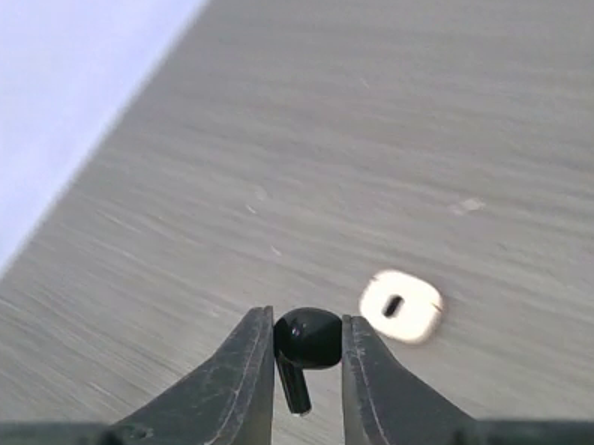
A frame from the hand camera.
<question>Is the camera more than 400 mm away from pixel (161,140)?</question>
<answer>yes</answer>
<question>Could you figure out which of the black earbud @ (312,334) and pixel (101,411) is farther away?</question>
<answer>pixel (101,411)</answer>
<question>nearer the camera? pixel (66,21) or pixel (513,12)</question>
<answer>pixel (513,12)</answer>
<question>What depth would a depth sensor at the camera report for pixel (279,307)? In millimetres, please.</question>
<answer>460 mm</answer>
